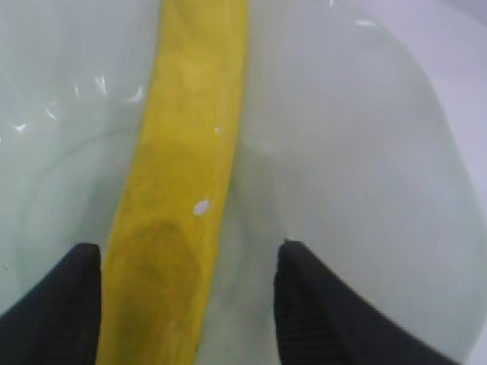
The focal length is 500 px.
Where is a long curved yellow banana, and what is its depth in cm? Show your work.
Position in the image: (183, 153)
Edge pixels: (132, 158), (230, 176)
Size in pixels = √((230 − 132)² + (176 − 158)²) = 100 px
Physical size ≈ 3.5 cm
Distance = focal length × physical size / size in pixels = 500 × 3.5 / 100 = 17.5 cm
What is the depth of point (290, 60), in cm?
19.4
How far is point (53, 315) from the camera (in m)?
0.09
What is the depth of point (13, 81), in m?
0.20
